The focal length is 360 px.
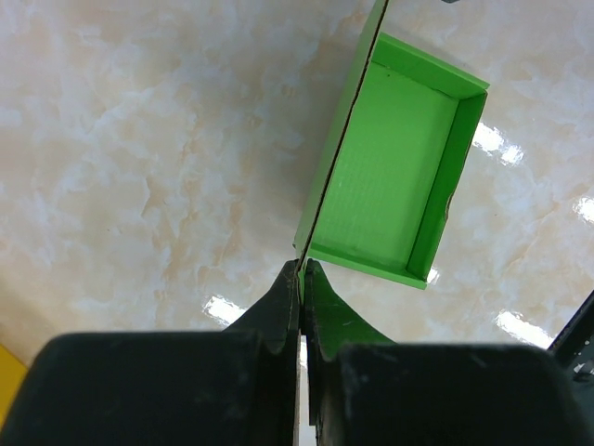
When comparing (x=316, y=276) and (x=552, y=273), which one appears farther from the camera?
(x=552, y=273)

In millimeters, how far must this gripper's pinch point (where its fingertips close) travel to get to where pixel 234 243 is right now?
114

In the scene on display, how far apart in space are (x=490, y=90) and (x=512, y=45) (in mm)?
31

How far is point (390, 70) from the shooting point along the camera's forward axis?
0.226 meters

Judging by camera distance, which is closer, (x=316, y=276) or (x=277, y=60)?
(x=316, y=276)

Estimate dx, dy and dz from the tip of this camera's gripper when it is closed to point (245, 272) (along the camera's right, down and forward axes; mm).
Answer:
(-41, 15, 107)

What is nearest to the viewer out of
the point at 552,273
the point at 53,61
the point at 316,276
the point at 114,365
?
the point at 114,365

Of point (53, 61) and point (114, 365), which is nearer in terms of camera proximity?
point (114, 365)

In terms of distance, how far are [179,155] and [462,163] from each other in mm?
182

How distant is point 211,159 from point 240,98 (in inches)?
1.73

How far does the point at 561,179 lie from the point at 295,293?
23.8 centimetres

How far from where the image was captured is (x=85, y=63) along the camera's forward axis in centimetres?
23.0

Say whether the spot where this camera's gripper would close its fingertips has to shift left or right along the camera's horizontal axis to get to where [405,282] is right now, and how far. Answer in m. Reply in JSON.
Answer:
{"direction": "right", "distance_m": 0.063}

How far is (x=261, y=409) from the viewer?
0.045 metres

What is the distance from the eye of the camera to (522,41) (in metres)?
0.234

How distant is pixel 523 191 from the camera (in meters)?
0.251

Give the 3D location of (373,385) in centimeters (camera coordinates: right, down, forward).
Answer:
(0.6, 1.4, 3.1)

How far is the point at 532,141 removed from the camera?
24.5cm

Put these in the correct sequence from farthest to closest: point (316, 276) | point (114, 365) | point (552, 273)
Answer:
point (552, 273) > point (316, 276) > point (114, 365)

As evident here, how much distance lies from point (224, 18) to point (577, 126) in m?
0.246

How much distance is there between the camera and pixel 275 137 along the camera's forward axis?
0.241 m

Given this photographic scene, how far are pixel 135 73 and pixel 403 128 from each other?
17.6 centimetres

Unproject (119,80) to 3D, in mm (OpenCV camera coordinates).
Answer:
(-118, -92, 232)

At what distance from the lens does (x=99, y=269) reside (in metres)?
0.253

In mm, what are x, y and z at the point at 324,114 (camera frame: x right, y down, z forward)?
(15, -72, 239)

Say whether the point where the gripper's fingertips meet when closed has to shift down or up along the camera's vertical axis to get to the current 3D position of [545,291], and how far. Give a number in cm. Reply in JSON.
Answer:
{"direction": "down", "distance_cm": 3.1}

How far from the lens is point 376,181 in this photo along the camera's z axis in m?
0.235
